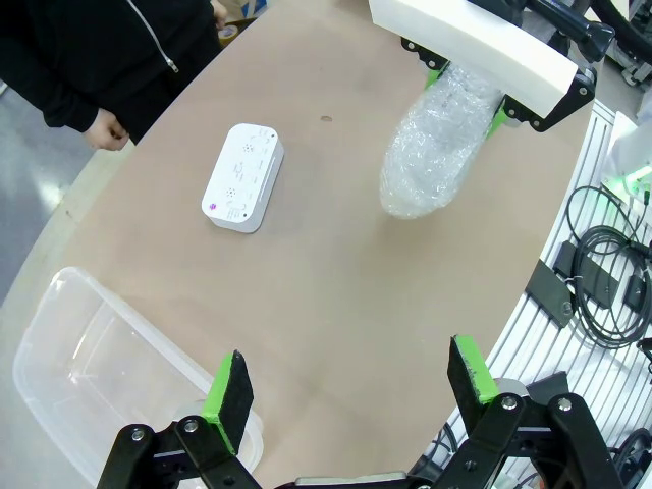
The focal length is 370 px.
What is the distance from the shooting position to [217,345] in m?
0.445

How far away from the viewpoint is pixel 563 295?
550mm

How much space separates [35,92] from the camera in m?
0.454

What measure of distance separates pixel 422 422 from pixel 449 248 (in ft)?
0.729

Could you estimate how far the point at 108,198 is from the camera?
1.664ft

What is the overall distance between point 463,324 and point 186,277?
36.2cm

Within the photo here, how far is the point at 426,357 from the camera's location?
1.398 feet

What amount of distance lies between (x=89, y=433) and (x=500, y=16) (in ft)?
1.897

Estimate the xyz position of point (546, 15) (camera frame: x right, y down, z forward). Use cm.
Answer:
(8.2, -8.6, 9.8)

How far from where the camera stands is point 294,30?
1.834 ft

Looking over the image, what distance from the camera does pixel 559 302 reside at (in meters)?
0.549

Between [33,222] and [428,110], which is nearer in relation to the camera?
[428,110]

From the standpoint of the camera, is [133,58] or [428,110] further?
[133,58]

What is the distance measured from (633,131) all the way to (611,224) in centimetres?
26.0

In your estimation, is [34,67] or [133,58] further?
[133,58]

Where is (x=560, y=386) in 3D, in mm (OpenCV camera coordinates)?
(406, 237, 512)

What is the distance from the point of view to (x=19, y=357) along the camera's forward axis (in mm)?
350
